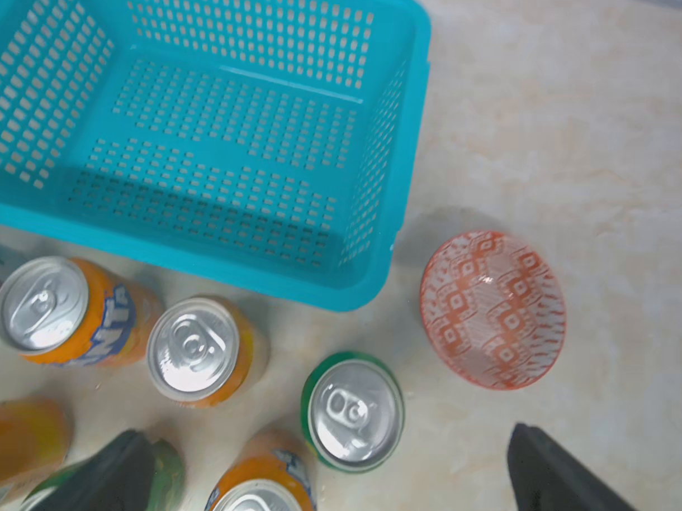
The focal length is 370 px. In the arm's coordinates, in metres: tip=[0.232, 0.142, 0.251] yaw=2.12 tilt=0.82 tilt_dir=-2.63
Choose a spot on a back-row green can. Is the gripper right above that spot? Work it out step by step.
Back-row green can: at (352, 412)
Where the gripper would land: (326, 397)
Error right in the image ≈ 0.014 m
Error up in the image ≈ -0.007 m
Image right, in the arm's axes = (cos(yaw), sin(yaw)) = (cos(2.12), sin(2.12)) = (-0.522, 0.853)
Image up, in the arm's axes = (-sin(yaw), cos(yaw)) = (-0.853, -0.522)
Move = error right · image right + error up · image up = 0.014 · (-0.522, 0.853) + (-0.007) · (-0.853, -0.522) = (-0.001, 0.016) m
Goal = tip + move = (0.232, 0.142) + (-0.001, 0.016) = (0.231, 0.158) m
Distance to move = √((-0.001)² + 0.016²) = 0.016 m
Lined up (within 0.02 m)? 0.016 < 0.02, so yes
